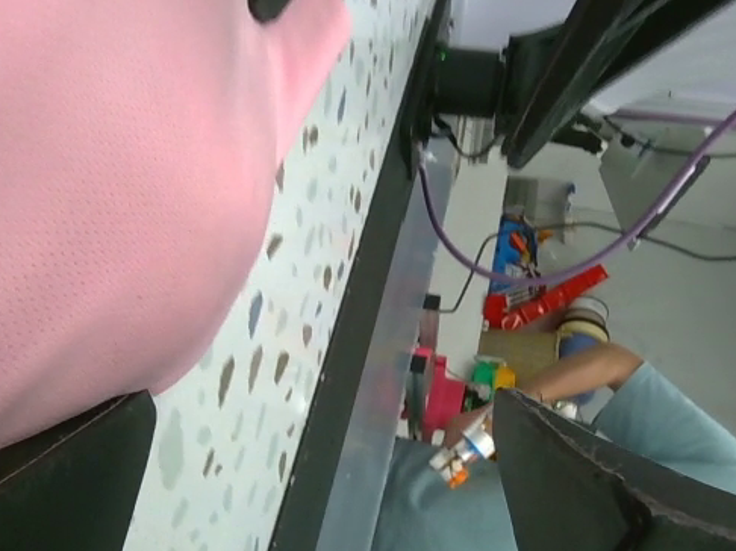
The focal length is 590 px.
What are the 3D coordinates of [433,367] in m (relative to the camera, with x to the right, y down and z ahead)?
(0.123, 0.173, 1.110)

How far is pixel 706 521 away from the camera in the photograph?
6.8 centimetres

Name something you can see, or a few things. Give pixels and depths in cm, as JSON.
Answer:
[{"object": "pink cloth", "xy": [40, 162], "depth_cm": 9.3}]

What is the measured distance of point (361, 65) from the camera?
348mm

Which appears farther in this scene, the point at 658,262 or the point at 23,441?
the point at 658,262

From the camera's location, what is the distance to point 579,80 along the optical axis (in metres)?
0.141

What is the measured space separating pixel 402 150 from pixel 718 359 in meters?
2.776

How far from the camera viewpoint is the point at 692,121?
2.678 feet

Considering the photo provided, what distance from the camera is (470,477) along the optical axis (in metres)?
1.028

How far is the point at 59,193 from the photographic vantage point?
96 millimetres

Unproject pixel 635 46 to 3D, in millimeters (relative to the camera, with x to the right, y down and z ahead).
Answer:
(69, -60, 157)

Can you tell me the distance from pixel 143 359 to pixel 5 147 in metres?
0.051

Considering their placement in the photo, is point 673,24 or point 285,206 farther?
point 285,206

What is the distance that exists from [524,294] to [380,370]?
2.364 meters

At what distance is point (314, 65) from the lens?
0.208 m

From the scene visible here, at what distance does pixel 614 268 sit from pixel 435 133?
266.8cm

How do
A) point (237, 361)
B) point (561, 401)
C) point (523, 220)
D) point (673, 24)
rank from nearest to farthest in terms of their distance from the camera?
1. point (673, 24)
2. point (237, 361)
3. point (561, 401)
4. point (523, 220)

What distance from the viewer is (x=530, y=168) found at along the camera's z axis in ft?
9.651
